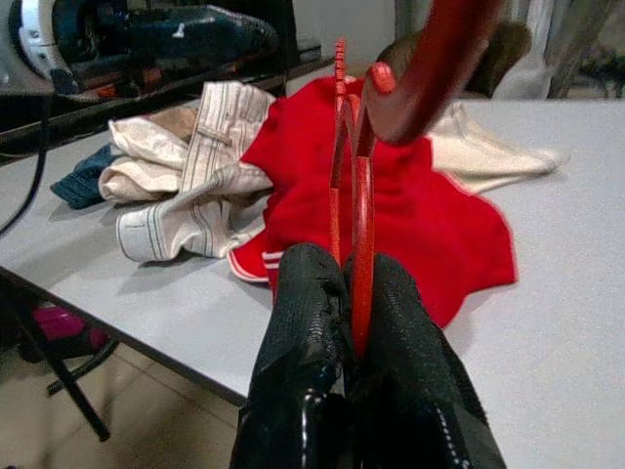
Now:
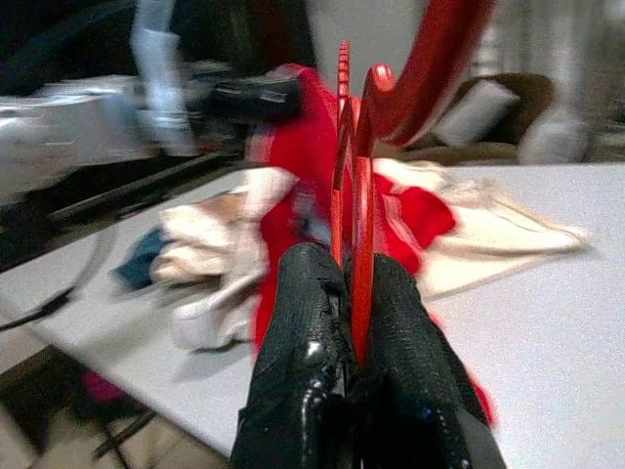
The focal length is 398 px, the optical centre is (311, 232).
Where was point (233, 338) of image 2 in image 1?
[184, 248]
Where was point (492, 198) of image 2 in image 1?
[465, 125]
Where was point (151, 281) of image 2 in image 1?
[100, 198]
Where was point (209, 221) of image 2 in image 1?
[163, 134]
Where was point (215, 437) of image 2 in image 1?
[163, 344]
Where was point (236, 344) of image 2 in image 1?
[190, 256]
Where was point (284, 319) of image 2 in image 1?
on the gripper
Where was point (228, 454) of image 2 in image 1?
[177, 360]
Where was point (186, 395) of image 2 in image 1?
[133, 306]
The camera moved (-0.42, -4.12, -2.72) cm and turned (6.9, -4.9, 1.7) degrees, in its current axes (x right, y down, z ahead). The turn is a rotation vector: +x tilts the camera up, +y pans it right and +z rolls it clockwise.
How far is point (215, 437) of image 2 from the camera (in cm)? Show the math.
Same point in image 1: (163, 344)
Lens distortion: small
With the camera's turn undone = (163, 344) rotated by (-6.9, 4.9, -1.7) degrees = (199, 398)
Parallax in y = 398 − 437 = -39 px
Pixels from centre = 398 − 232 = 166 px
Depth = (focal length × move down − pixels from centre × move ahead) / parallax = (398 × (-4.12) − 166 × (-2.72)) / (-39) = (-1639.76 − (-451.52)) / (-39) = -1188.24 / (-39) = 30.5 cm
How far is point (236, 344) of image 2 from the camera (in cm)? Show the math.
Same point in image 1: (190, 256)
Lens distortion: small
With the camera's turn undone = (190, 256) rotated by (-6.9, 4.9, -1.7) degrees = (226, 307)
Parallax in y = 307 − 344 = -37 px
Pixels from centre = 307 − 232 = 75 px
Depth = (focal length × move down − pixels from centre × move ahead) / parallax = (398 × (-4.12) − 75 × (-2.72)) / (-37) = (-1639.76 − (-204)) / (-37) = -1435.76 / (-37) = 38.8 cm
